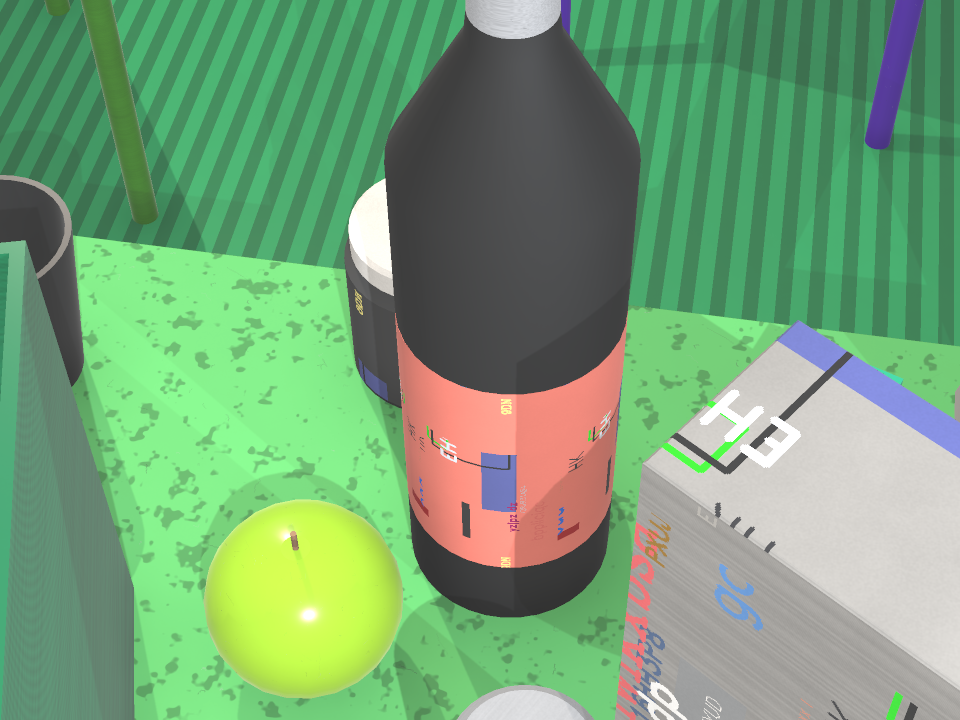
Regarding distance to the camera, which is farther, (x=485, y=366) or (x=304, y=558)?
(x=304, y=558)

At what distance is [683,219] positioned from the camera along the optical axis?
1.820 metres

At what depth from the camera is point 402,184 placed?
568mm

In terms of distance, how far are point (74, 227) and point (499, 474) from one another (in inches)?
49.69

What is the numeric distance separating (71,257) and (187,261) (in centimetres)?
11.1

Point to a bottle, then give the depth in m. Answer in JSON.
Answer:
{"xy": [511, 308], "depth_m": 0.579}

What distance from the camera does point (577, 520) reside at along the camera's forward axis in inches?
27.30

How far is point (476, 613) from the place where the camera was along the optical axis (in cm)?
73.6

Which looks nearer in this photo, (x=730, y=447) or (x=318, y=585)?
(x=730, y=447)

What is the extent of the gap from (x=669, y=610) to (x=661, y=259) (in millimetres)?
1370

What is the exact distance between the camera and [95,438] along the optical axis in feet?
2.620

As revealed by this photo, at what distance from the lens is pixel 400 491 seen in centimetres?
77.7

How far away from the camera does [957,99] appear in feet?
6.353

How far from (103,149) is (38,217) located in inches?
44.93

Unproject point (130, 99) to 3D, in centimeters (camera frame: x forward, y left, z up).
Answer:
(169.8, 34.9, 26.0)

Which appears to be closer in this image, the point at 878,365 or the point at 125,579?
the point at 125,579

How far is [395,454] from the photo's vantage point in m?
0.791

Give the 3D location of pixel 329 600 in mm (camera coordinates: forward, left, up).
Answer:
(661, 58, -93)
